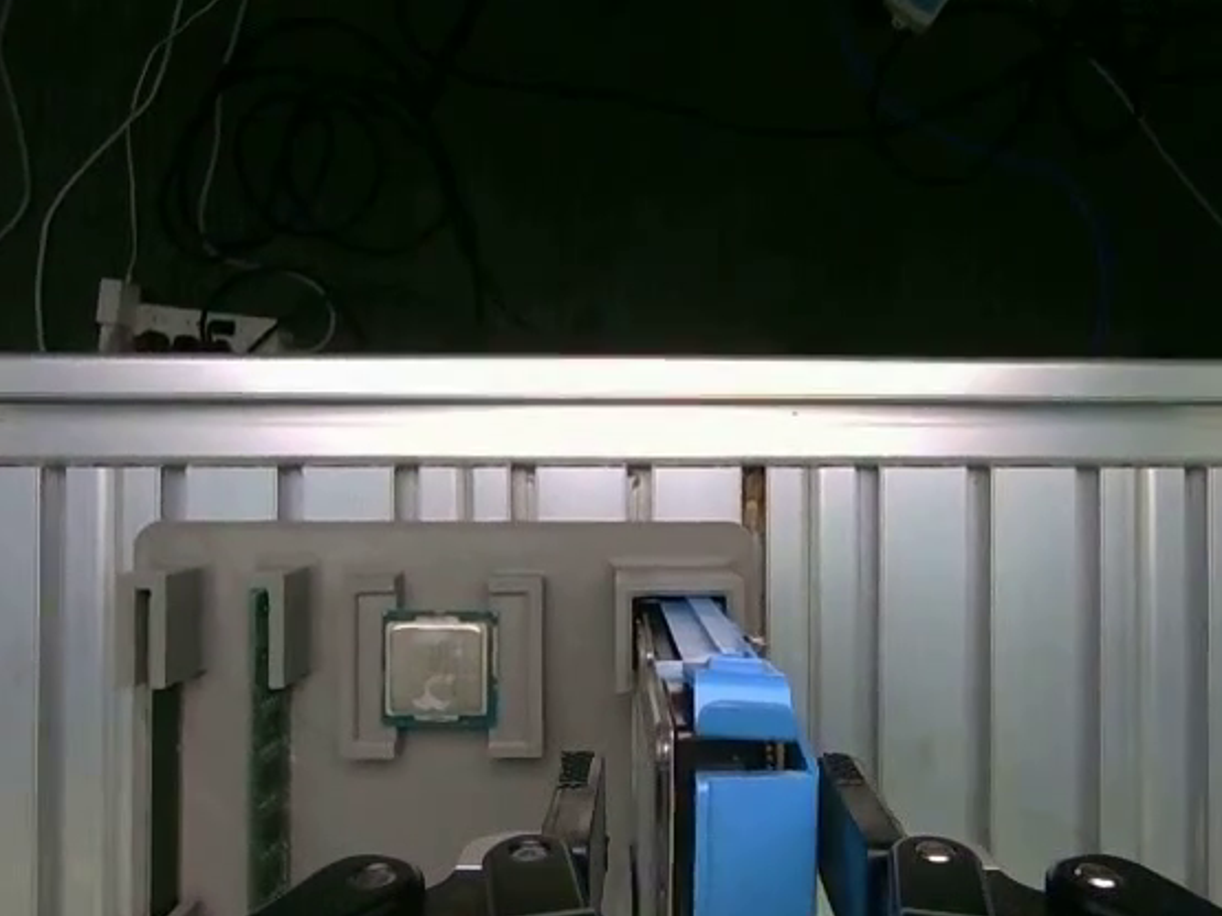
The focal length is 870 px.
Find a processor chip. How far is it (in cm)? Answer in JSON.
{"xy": [439, 672], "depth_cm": 27.7}
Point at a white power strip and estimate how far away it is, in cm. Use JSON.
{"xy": [183, 318], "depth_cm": 110.7}
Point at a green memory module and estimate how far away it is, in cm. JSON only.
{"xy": [271, 773], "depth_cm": 27.3}
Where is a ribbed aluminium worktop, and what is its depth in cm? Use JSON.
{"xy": [1062, 641], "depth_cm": 30.5}
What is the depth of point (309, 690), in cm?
28.6
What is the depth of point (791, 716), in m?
0.143
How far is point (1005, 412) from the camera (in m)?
0.305
